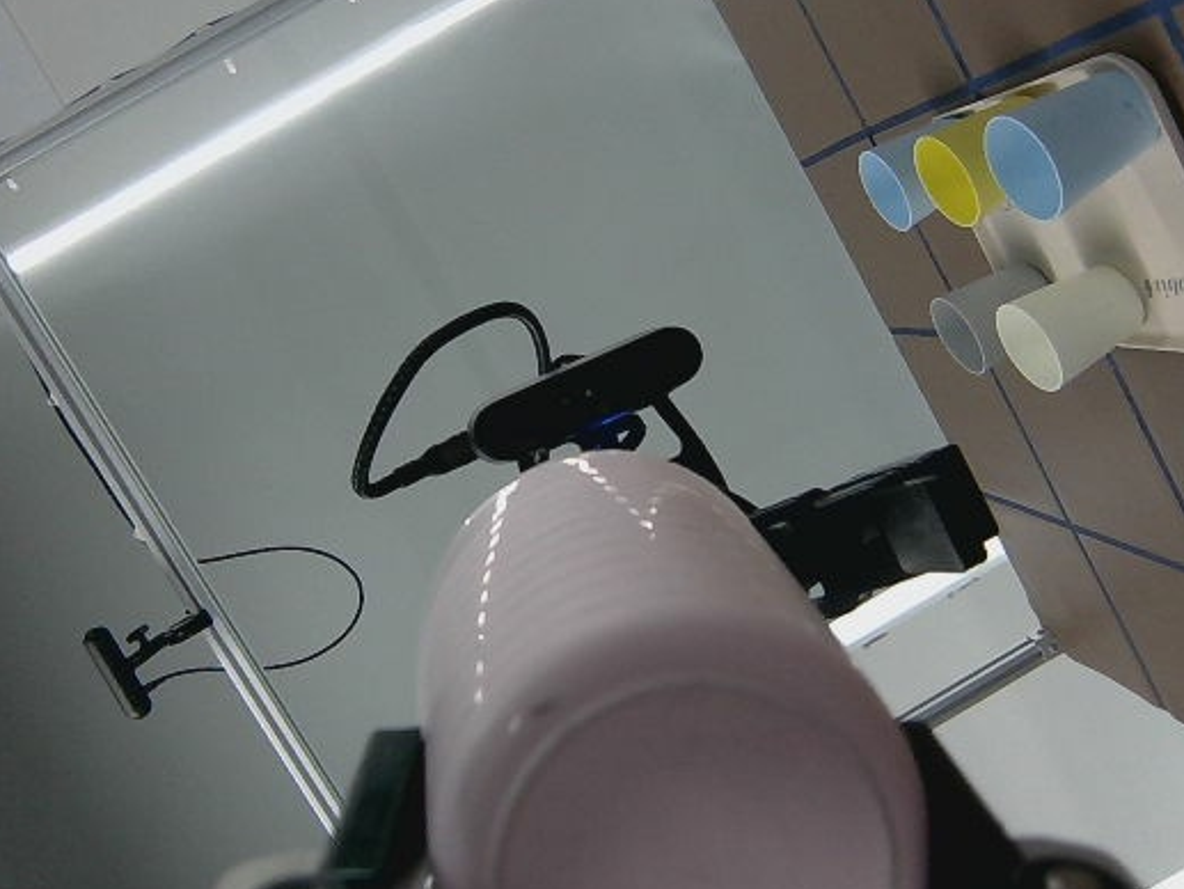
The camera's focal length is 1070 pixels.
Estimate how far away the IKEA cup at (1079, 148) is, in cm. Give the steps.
Actual span ~ 6.3 cm
Edges: (1045, 97), (1101, 181)
Span in pixels = sqrt((1101 - 1045)**2 + (181 - 97)**2) = 101 px
Depth = focal length * actual span / span in pixels = 1070 * 6.3 / 101 = 66.7 cm
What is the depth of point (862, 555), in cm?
29.7
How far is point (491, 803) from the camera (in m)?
0.118
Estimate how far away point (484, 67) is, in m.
2.387
